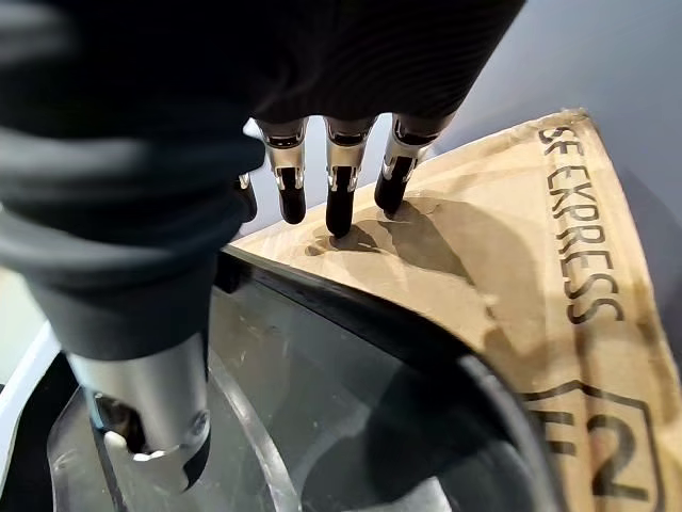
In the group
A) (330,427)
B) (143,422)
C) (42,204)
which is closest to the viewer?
(42,204)

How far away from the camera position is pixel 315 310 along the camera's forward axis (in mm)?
145

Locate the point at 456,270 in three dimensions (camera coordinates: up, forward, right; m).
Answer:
(0.001, 0.134, 0.052)

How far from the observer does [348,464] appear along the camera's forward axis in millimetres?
119

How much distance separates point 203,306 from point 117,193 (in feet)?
0.09

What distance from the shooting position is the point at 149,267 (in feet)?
0.17

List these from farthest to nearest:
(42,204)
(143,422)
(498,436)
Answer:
1. (498,436)
2. (143,422)
3. (42,204)

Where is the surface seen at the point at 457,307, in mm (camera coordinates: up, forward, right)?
(-13, 126, 50)

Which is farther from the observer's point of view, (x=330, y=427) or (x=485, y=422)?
(x=330, y=427)

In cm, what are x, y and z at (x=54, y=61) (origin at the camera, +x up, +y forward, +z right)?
(2.2, 3.5, -2.8)

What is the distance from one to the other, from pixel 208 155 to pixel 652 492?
11.3cm

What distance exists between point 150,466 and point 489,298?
0.374ft

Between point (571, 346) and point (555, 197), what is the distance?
2.46 inches

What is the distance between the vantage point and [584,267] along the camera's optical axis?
107 mm

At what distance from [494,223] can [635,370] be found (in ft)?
0.22

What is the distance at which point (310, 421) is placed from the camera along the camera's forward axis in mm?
137

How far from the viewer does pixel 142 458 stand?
0.07 metres

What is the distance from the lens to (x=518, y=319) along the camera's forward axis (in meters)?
0.11

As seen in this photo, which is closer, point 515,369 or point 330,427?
point 515,369

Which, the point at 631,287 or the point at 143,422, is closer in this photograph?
the point at 143,422

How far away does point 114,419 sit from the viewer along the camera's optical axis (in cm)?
6.9

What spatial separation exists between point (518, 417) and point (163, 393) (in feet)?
0.30

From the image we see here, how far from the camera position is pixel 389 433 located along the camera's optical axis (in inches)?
4.63
